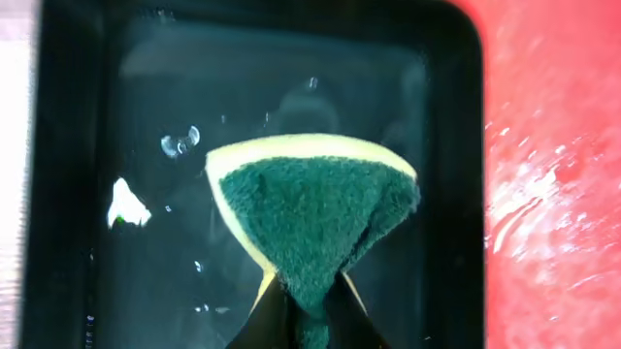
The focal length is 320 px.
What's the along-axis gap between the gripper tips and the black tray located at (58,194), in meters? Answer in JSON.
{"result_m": 0.035}

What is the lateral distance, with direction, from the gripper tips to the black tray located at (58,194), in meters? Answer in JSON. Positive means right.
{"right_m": -0.098}

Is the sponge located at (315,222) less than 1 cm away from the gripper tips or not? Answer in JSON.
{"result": false}

